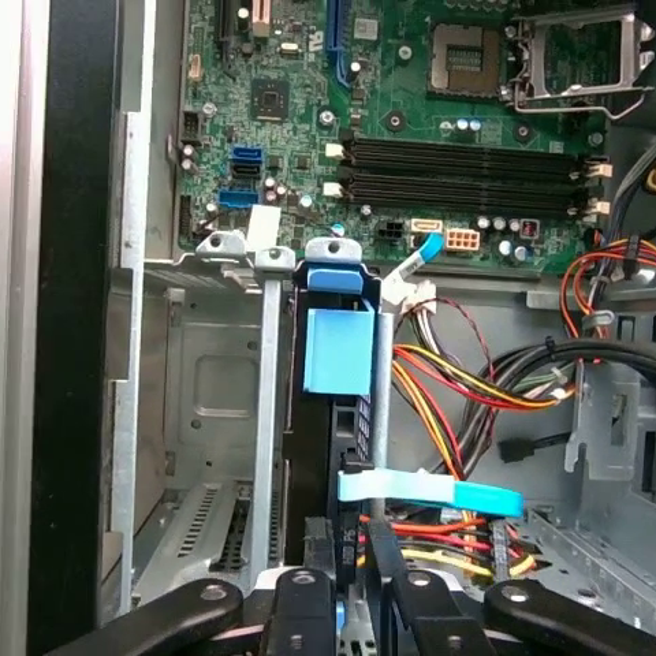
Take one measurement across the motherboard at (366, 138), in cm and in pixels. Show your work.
True span ≈ 24.5 cm
Edges: (179, 138), (604, 138)
Apparent span = 604 - 179 = 425 px
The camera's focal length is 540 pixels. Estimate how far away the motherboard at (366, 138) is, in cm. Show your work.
Distance from the camera = focal length × true span / apparent span = 540 × 24.5 / 425 = 31.1 cm
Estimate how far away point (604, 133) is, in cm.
31.6
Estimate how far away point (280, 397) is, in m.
0.175
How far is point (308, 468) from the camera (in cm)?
17.3
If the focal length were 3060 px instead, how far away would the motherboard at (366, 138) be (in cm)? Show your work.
Distance from the camera = focal length × true span / apparent span = 3060 × 24.5 / 425 = 176.4 cm
